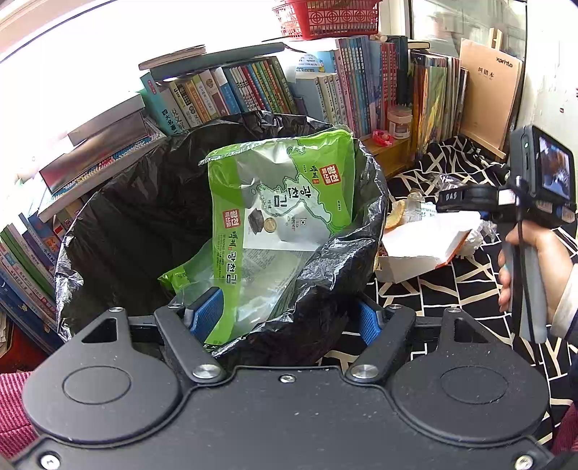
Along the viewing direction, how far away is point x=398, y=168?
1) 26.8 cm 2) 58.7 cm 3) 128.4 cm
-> 2
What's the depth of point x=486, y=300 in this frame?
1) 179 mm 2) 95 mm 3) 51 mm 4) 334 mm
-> 4
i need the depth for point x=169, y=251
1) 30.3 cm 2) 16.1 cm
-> 1
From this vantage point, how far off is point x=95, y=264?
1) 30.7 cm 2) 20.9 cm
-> 2
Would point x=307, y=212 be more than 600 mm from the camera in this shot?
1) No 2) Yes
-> 1
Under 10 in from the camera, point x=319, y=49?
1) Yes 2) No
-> 2
